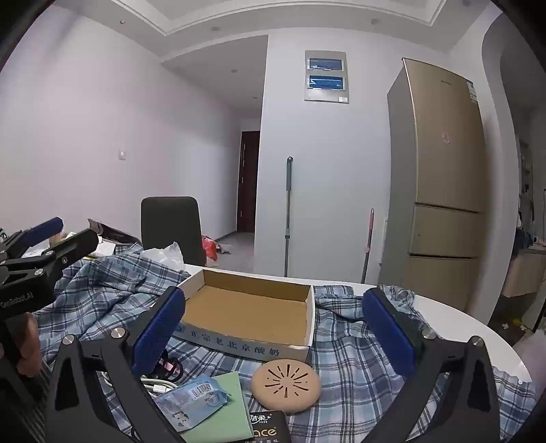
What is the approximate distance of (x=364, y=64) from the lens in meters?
1.142

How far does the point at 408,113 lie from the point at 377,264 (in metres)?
1.035

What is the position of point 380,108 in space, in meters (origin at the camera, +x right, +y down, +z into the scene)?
(0.785, -0.861, 1.193)

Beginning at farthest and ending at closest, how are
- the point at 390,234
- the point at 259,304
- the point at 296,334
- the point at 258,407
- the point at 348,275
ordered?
1. the point at 348,275
2. the point at 390,234
3. the point at 259,304
4. the point at 296,334
5. the point at 258,407

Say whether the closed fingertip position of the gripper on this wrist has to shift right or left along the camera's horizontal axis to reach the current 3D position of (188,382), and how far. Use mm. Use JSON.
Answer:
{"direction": "left", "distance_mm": 81}

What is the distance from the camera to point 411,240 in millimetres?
858

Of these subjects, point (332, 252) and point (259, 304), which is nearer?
point (259, 304)

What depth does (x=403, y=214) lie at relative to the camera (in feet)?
3.230

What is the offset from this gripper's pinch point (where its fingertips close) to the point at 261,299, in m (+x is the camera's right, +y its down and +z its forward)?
(-0.023, 0.109, 0.277)

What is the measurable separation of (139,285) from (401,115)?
4.612ft

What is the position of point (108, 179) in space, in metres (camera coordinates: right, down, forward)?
(-1.424, -0.417, 1.377)

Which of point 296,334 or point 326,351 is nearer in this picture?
point 326,351

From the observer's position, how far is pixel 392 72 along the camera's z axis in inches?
43.13

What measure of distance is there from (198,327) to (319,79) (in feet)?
5.471

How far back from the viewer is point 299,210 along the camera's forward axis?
4.771ft

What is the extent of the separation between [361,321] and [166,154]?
2475 mm

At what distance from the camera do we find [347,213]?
1377 millimetres

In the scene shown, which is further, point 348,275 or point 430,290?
point 348,275

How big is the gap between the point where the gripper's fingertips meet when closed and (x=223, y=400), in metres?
0.136

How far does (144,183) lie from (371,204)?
2.087 m

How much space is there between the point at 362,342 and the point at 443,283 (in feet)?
3.123

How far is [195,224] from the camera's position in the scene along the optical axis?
1.181 m

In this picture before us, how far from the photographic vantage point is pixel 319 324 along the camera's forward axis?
1.084 feet

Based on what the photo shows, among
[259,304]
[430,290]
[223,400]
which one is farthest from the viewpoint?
[430,290]

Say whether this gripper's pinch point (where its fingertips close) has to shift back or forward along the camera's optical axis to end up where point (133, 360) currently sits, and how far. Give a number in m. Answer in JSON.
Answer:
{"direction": "back", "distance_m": 0.076}

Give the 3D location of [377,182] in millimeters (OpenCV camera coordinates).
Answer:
(728, -312, 1293)

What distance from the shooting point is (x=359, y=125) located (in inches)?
49.51
